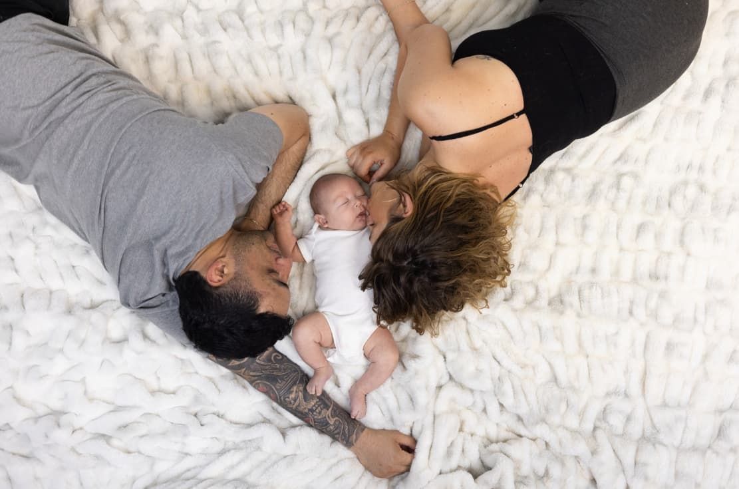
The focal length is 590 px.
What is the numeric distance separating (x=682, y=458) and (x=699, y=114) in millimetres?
941

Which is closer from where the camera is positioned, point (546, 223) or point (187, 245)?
point (187, 245)

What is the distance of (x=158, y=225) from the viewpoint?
4.54 feet

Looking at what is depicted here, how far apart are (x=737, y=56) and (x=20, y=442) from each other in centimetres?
221

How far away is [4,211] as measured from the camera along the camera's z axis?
5.41ft

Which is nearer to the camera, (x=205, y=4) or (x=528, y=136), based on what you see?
(x=528, y=136)

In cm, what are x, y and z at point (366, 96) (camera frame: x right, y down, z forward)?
(-1, -43, 169)

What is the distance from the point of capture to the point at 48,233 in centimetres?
165

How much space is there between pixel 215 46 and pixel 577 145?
1067 mm

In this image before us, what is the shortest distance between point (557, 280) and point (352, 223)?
602 mm

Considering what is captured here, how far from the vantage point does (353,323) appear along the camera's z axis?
1611mm

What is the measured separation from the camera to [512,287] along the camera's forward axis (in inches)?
65.8

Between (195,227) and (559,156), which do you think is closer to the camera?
(195,227)

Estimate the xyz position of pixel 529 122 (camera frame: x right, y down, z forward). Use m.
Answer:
(0.38, -0.29, 1.40)

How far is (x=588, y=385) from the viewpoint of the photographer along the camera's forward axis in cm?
163

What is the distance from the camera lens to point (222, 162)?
137 cm

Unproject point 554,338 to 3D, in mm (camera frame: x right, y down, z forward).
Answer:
(516, 263, 1639)

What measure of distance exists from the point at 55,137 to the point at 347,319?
0.85 metres

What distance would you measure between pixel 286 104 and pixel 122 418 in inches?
38.1

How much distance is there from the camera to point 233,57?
1686 mm

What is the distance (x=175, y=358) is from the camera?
164 centimetres
